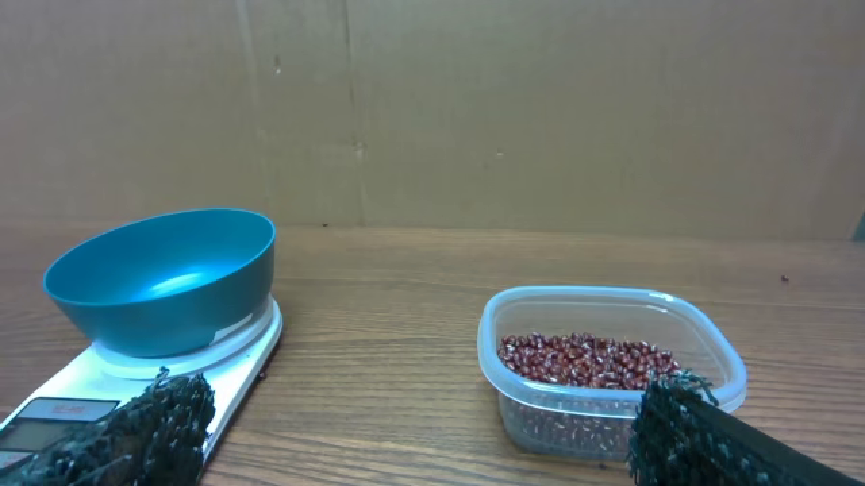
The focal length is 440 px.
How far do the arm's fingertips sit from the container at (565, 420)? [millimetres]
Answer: approx. 191 mm
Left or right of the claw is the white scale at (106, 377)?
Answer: left
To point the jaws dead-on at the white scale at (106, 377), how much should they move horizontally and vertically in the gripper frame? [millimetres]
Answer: 250 mm to the left and 164 mm down
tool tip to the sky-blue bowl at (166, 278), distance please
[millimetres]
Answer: approx. 411 mm
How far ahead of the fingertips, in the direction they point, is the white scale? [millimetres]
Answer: approx. 188 mm
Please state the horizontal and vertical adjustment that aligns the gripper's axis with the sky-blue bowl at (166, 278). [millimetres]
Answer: 254 mm to the left and 136 mm down
